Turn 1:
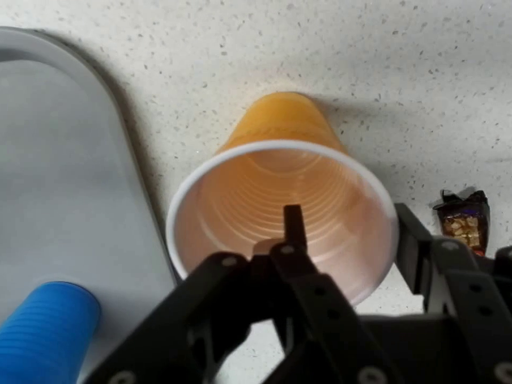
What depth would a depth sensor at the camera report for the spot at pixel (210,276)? 4.4 inches
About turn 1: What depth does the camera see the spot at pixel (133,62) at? 9.4 inches
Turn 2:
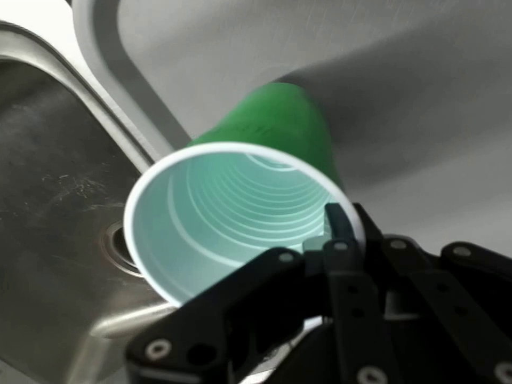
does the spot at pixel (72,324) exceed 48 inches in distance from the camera no
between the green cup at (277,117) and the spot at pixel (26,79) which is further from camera the spot at pixel (26,79)
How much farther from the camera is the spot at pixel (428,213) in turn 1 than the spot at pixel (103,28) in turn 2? 1.9 inches
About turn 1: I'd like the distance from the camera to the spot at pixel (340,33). 8.8 inches
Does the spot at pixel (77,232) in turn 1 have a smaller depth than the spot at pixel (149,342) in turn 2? no
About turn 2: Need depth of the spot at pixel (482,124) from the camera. 10.1 inches
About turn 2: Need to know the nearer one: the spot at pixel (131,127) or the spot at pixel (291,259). the spot at pixel (291,259)
